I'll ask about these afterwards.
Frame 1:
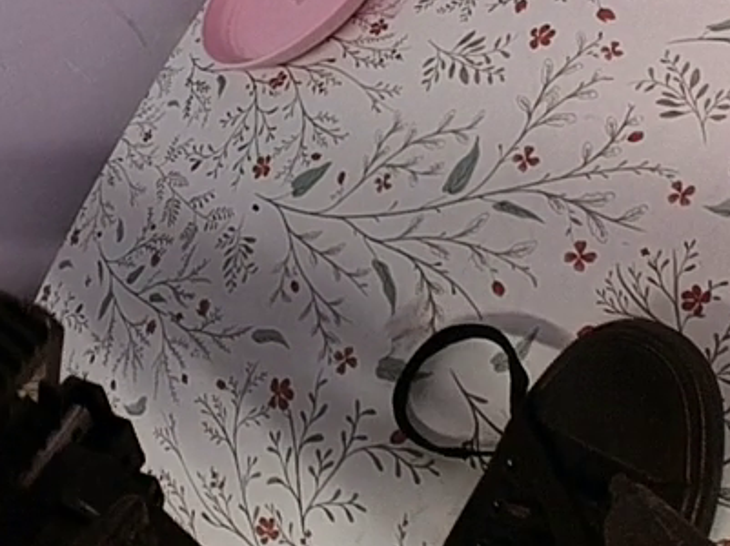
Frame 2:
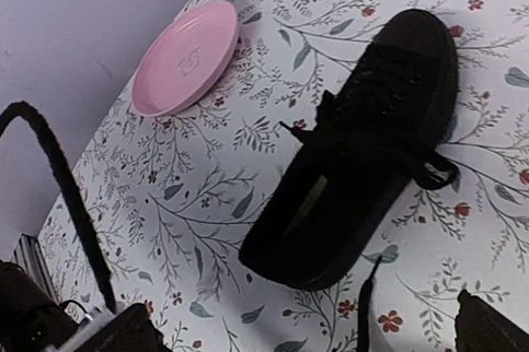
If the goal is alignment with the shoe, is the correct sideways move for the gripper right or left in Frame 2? Right.
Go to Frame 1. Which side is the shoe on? Right.
